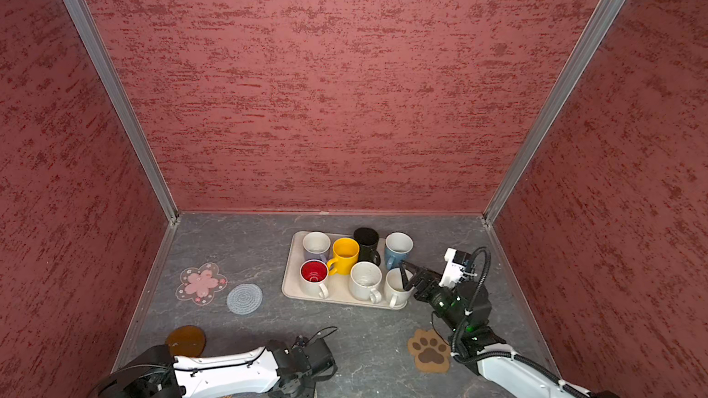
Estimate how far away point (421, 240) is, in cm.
116.9
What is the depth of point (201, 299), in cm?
101.2
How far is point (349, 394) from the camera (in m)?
0.84
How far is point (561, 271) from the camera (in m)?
0.93
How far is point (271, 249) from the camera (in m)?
1.14
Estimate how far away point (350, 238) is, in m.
1.04
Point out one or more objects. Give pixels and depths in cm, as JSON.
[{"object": "brown paw coaster", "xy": [430, 351], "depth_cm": 89.8}, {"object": "yellow mug", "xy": [346, 249], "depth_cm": 105.6}, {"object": "white mug", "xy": [365, 278], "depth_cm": 102.6}, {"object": "white mug purple band", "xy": [316, 245], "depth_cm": 109.5}, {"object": "black mug", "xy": [367, 238], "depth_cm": 105.4}]
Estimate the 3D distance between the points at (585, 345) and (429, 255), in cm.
46.5
